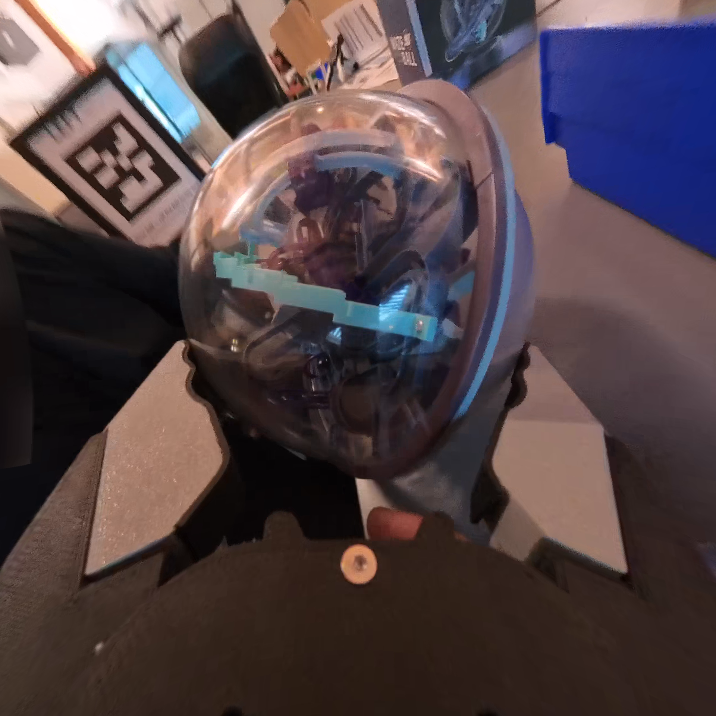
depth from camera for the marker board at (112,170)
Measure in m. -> roughly 0.627 m
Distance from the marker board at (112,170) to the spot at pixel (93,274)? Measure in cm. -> roughly 42.7 cm
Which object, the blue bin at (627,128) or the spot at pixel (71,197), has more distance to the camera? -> the spot at pixel (71,197)
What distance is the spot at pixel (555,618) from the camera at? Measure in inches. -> roughly 1.7 in
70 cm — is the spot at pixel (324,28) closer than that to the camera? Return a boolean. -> false
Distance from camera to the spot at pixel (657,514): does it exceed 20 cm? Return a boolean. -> false
